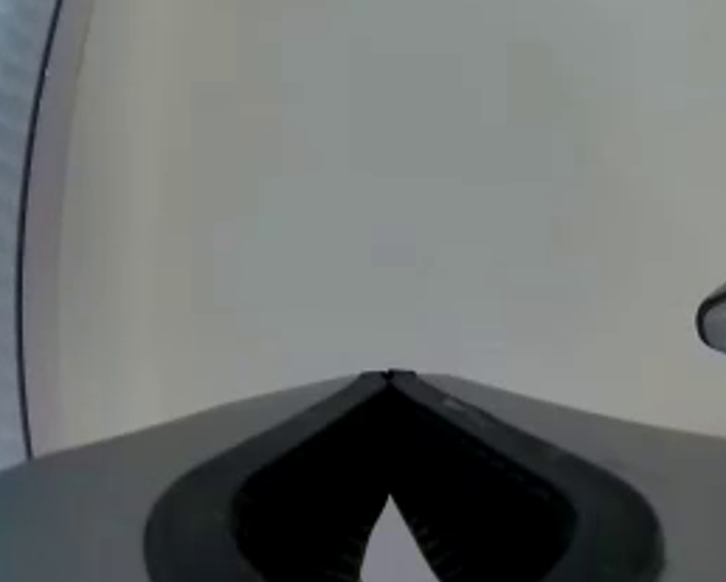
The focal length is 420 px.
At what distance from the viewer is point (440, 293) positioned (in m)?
0.610

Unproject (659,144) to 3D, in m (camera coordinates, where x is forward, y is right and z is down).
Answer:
(0.664, 0.563, -0.247)

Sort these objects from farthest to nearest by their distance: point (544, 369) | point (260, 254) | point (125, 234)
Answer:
point (544, 369) → point (260, 254) → point (125, 234)

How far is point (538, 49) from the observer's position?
1.968ft

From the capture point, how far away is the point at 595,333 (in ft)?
2.192

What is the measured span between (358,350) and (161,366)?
0.264 meters

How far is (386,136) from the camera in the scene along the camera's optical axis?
57.0 cm

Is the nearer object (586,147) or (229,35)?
(229,35)

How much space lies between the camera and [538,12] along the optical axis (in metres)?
0.593

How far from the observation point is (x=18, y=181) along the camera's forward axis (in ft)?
0.748

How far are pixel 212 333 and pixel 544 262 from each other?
19.51 inches

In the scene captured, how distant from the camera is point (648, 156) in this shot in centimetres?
66.1

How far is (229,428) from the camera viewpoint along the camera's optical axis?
0.296 ft

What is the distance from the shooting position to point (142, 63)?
0.443 meters

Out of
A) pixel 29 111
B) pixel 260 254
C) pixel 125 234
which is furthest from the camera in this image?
pixel 260 254

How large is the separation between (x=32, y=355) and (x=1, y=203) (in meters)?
0.101

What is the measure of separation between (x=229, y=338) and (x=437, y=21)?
56.5 cm

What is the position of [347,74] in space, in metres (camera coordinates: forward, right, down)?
(0.548, -0.024, -0.306)

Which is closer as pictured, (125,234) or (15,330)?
(15,330)

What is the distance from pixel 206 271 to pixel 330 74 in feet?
1.061

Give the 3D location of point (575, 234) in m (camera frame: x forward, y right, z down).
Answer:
(0.643, 0.344, -0.079)

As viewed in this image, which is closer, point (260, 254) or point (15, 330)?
point (15, 330)

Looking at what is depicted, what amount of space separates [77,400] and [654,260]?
33.75 inches
